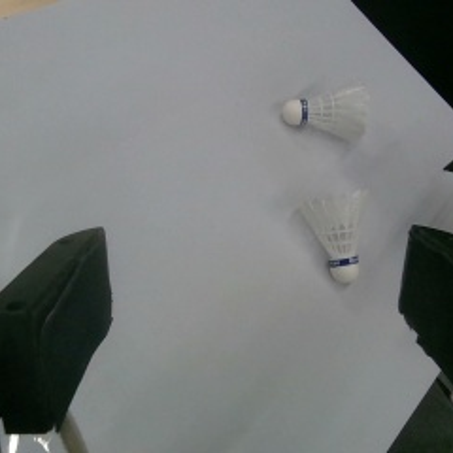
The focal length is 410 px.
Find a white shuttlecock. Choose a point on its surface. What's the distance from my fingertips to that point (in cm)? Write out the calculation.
Where the fingertips would meet: pixel (250, 254), depth ≈ 11.4 cm
White shuttlecock: pixel (333, 214), depth ≈ 35.1 cm
Forward = object depth - fingertip depth = 35.1 - 11.4 = 23.7 cm
Right of the fingertips ≈ 9.1 cm
Down from the fingertips ≈ -1.8 cm
Distance = √(forward² + right² + down²) = √(23.7² + 9.1² + (-1.8)²) = 25.5 cm
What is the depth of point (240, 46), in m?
0.444
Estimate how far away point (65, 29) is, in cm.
37.8
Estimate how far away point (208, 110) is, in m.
0.400
